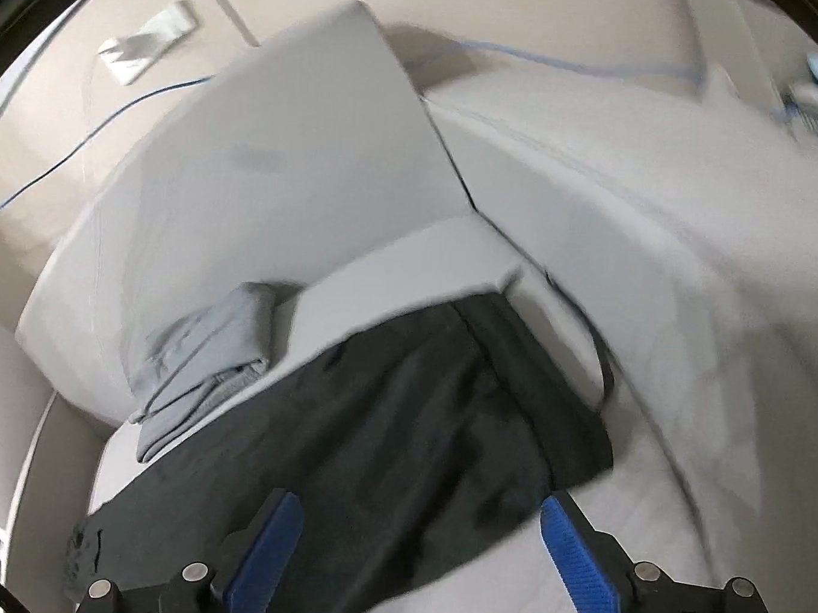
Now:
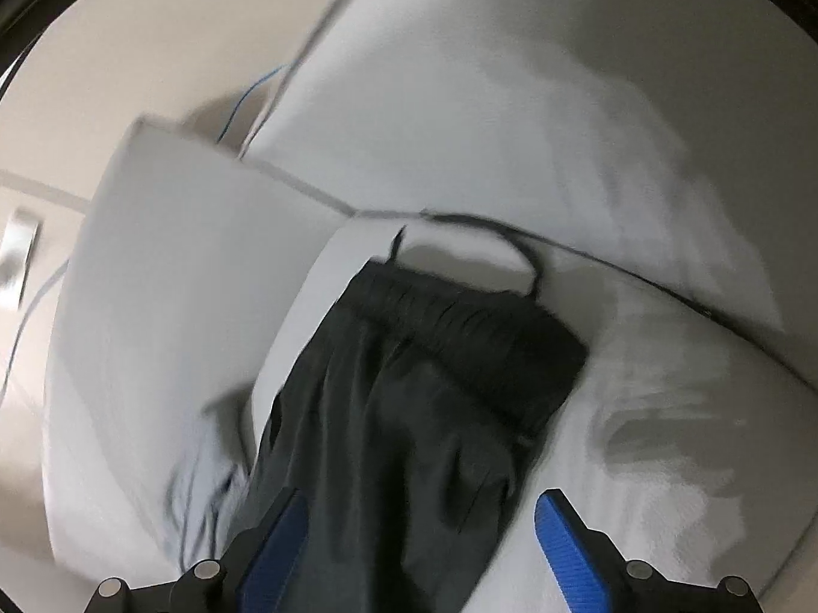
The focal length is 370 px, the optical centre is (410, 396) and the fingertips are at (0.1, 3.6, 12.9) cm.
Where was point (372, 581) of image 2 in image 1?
[394, 545]
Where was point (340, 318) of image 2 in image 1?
[449, 319]
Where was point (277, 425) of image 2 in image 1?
[338, 357]
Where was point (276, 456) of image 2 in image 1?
[325, 383]
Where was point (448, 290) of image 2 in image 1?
[548, 367]
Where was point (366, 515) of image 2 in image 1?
[418, 490]
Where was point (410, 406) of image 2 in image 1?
[494, 439]
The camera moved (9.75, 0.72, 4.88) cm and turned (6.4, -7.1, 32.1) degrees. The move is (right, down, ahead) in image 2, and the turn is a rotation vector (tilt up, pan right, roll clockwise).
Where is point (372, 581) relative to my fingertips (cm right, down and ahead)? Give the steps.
In image 1: (394, 545)
Lens distortion: large, but it has little effect on this depth
Without the rotation = (394, 545) rotated by (-6.4, 7.1, -32.1) degrees = (537, 568)
Shift in x = 537 − 372 = 165 px
Pixels from centre = 537 − 410 = 127 px
Depth = (focal length × move right − pixels from centre × move ahead) ÷ shift = (370 × 9.75 − 127 × 4.88) ÷ 165 = (3607.5 − 619.76) ÷ 165 = 2987.74 ÷ 165 = 18.1 cm
Right of the camera ≈ -2.1 cm
Down from the camera ≈ 10.0 cm
From the fingertips = (right, down, depth) − fingertips = (-2.1, 10.0, 18.1) − (0.1, 3.6, 12.9) = (-2.2, 6.4, 5.2) cm
Would closing now pinch that exact spot? no
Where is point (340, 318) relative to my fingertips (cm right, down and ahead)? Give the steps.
In image 1: (449, 319)
Lens distortion: small
Without the rotation = (449, 319) rotated by (-6.4, 7.1, -32.1) degrees = (457, 337)
Shift in x = 457 − 340 = 117 px
Pixels from centre = 457 − 410 = 47 px
Depth = (focal length × move right − pixels from centre × move ahead) ÷ shift = (370 × 9.75 − 47 × 4.88) ÷ 117 = (3607.5 − 229.36) ÷ 117 = 3378.14 ÷ 117 = 28.9 cm
Right of the camera ≈ -5.6 cm
Down from the camera ≈ -6.3 cm
From the fingertips = (right, down, depth) − fingertips = (-5.6, -6.3, 28.9) − (0.1, 3.6, 12.9) = (-5.7, -9.9, 16.0) cm
Would closing now pinch that exact spot? no
